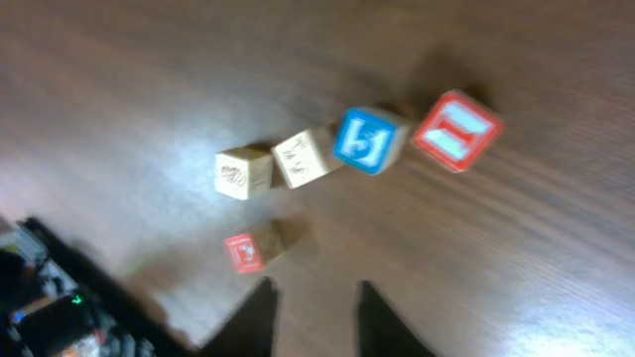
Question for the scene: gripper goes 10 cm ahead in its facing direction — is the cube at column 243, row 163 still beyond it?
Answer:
yes
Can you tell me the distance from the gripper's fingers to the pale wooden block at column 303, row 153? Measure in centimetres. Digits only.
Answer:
11.9
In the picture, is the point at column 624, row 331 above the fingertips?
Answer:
no
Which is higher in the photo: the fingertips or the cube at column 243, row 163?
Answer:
the cube at column 243, row 163
